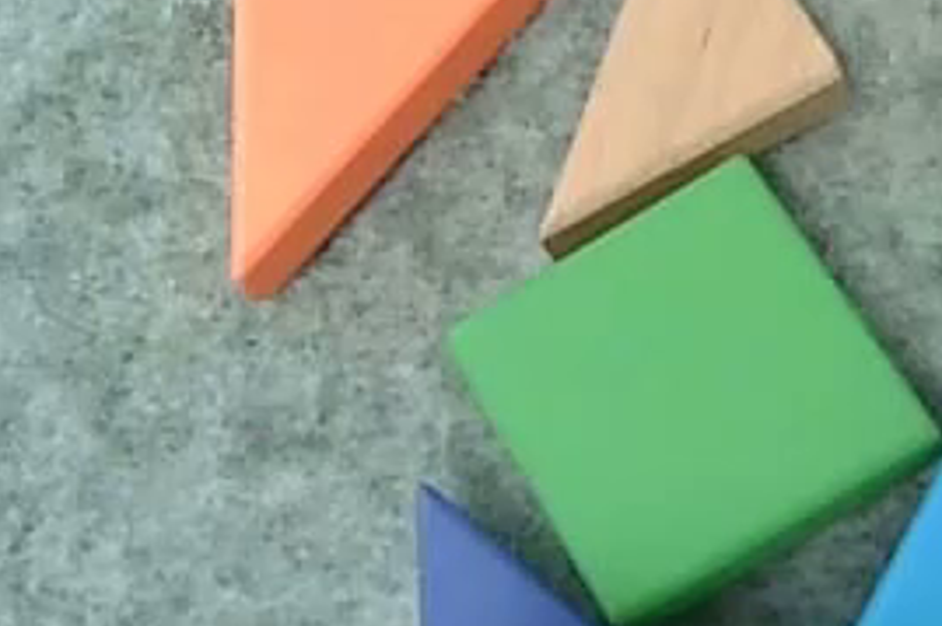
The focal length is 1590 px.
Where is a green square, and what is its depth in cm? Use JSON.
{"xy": [698, 403], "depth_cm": 14.9}
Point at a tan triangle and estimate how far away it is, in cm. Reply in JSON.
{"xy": [716, 71], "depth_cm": 16.1}
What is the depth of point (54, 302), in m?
0.173
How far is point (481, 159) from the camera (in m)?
0.171
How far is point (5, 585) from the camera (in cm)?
16.5
